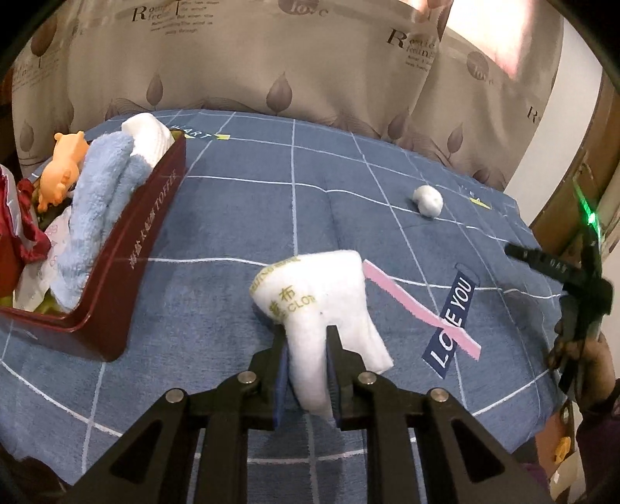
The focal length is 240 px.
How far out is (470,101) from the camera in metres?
0.363

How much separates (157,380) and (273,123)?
17.46 inches

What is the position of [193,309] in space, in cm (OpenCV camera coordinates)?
(-7.1, 2.6, 13.6)

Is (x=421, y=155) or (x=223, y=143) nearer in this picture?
(x=223, y=143)

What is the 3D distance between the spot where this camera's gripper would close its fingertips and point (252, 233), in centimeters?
9.7

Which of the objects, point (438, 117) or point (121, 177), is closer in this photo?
point (121, 177)

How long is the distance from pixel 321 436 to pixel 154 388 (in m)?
0.093

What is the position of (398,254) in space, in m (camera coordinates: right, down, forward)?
(0.089, -0.012, 0.218)

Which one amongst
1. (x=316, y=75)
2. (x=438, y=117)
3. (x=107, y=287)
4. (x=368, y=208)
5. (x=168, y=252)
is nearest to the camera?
(x=107, y=287)

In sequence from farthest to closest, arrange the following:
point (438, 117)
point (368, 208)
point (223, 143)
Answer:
point (438, 117)
point (223, 143)
point (368, 208)

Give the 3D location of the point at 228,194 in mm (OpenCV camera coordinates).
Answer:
(-76, -73, 221)

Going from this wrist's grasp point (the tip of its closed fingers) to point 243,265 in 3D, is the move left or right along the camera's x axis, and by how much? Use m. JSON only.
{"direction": "left", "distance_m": 0.045}

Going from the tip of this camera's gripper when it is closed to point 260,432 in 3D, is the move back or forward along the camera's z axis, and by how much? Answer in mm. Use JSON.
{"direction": "back", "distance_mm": 33}

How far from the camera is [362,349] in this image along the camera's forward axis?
124 millimetres

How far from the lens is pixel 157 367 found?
10.7cm

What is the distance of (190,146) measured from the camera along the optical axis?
0.922 ft

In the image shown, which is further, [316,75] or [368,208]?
[316,75]

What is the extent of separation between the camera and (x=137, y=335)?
0.115m

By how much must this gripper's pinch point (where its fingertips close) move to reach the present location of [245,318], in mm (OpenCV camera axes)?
(-37, -3, 11)

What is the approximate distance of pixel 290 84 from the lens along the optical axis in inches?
14.77

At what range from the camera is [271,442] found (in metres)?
0.095

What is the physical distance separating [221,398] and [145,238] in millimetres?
137

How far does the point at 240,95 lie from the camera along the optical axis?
38.1cm

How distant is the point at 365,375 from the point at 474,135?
0.677 meters

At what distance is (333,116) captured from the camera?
438mm

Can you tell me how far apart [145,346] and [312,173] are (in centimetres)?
26.2

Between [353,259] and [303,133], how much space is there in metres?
0.345
